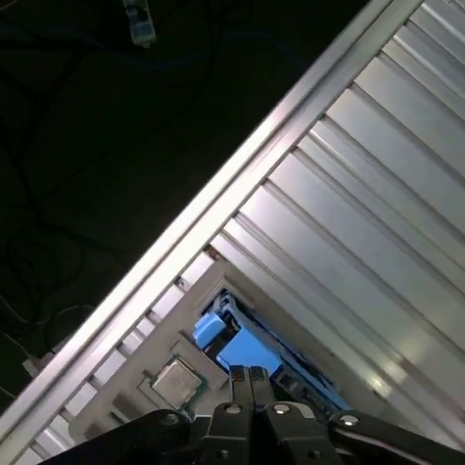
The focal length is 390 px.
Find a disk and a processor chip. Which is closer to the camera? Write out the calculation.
Disk: pixel (237, 350), depth ≈ 19.2 cm
Processor chip: pixel (175, 380), depth ≈ 32.8 cm
Compare the depths: 19.2 < 32.8
Closer: disk
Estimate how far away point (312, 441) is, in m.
0.092
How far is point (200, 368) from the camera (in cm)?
33.1
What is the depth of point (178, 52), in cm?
120.7
